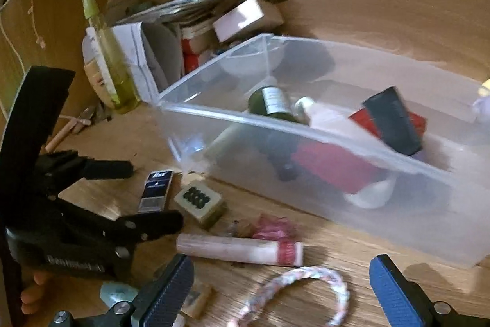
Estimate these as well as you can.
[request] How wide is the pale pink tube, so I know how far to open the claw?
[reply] 15 mm.
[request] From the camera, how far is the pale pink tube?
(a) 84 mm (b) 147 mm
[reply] b
